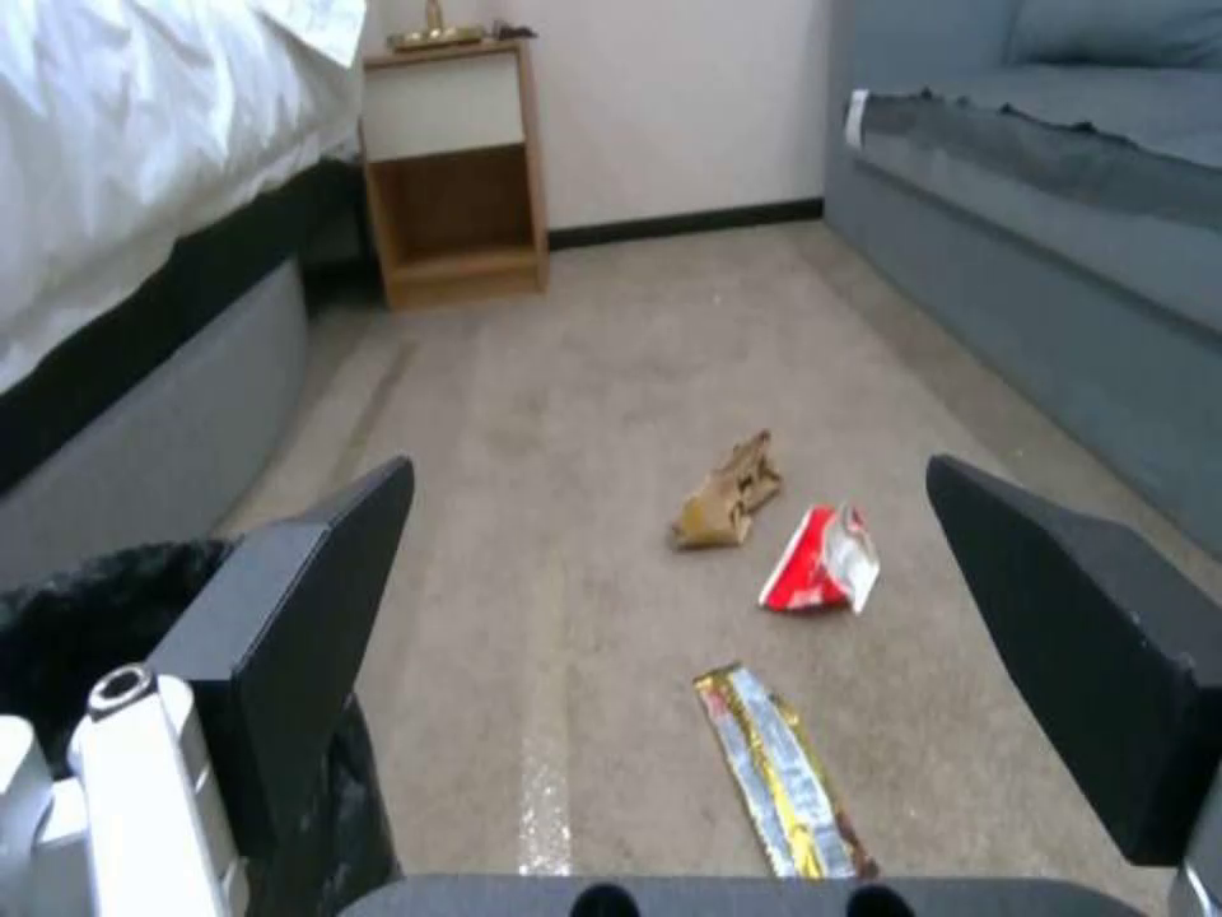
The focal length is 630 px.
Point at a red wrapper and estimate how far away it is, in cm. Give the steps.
Position in the image: (824, 562)
Edges: (808, 610), (853, 508)
Size in pixels = sqrt((853 - 808)^2 + (610 - 508)^2) = 111 px
Physical size ≈ 12.1 cm
Distance from the camera = focal length * physical size / size in pixels = 630 * 12.1 / 111 = 68.7 cm
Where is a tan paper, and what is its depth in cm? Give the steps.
Position in the image: (728, 493)
Edges: (689, 549), (770, 457)
Size in pixels = sqrt((770 - 689)^2 + (549 - 457)^2) = 123 px
Physical size ≈ 16.1 cm
Distance from the camera = focal length * physical size / size in pixels = 630 * 16.1 / 123 = 82.5 cm
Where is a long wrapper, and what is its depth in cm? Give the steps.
Position in the image: (779, 771)
Edges: (740, 791), (813, 759)
Size in pixels = sqrt((813 - 740)^2 + (791 - 759)^2) = 80 px
Physical size ≈ 6.7 cm
Distance from the camera = focal length * physical size / size in pixels = 630 * 6.7 / 80 = 52.8 cm
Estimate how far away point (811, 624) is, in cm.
66.1
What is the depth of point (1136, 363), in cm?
72.8
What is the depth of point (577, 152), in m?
1.780
